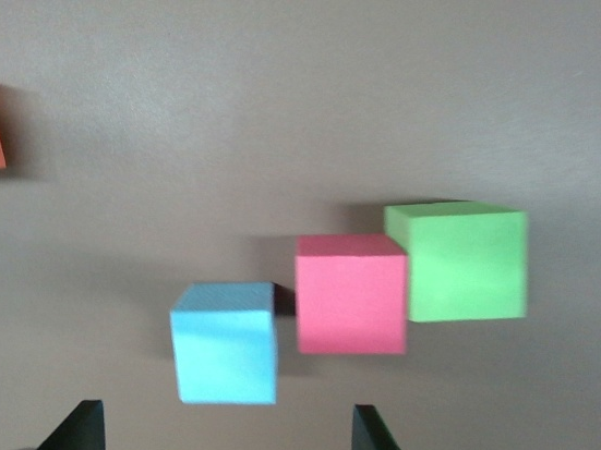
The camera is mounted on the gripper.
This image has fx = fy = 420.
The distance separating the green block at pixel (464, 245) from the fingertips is 16 centimetres.
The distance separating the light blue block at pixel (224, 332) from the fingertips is 9 centimetres.
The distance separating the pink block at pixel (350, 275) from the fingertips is 11 centimetres.
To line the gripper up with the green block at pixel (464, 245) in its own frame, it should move 12 centimetres to the right and 7 centimetres up.
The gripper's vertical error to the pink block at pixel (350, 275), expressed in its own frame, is 5 centimetres up.
